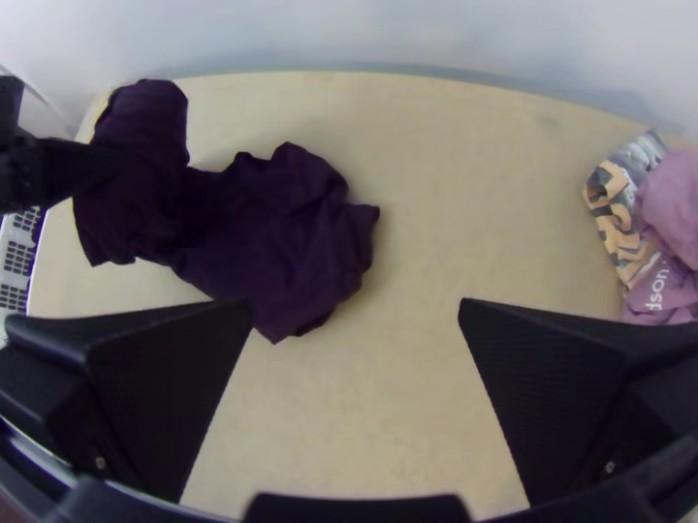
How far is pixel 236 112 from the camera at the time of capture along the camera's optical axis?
41.9 centimetres

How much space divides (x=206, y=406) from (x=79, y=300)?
21.89 inches

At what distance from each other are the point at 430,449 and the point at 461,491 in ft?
0.22

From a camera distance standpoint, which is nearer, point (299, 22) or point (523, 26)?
point (523, 26)

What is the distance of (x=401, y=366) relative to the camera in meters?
0.32

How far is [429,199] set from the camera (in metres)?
0.34

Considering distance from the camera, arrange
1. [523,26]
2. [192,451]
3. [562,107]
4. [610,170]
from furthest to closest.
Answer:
[562,107] > [523,26] > [610,170] > [192,451]

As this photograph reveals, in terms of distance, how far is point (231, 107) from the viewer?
422 mm

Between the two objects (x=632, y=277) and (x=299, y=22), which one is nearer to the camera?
(x=632, y=277)

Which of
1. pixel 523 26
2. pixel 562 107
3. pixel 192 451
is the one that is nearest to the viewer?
pixel 192 451

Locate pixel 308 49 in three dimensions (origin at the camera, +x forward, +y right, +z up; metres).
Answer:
(0.406, -0.061, 0.301)

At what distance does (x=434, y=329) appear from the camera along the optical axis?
1.048ft

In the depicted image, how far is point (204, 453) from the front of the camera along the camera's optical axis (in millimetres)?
346

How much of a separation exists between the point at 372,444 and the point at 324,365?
10.0cm

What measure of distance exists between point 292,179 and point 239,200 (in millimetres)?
66

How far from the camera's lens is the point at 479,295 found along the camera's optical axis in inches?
12.41

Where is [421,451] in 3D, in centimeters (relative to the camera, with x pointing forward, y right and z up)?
(30.0, 7.2, -20.0)

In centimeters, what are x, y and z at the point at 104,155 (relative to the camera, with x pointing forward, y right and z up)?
(19.0, -18.5, 7.3)

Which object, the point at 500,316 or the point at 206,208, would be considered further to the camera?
the point at 206,208

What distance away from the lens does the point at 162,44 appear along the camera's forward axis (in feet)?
1.33

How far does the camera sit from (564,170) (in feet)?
1.02

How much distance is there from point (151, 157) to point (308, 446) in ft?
1.06

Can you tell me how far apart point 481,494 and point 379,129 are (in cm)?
43.6
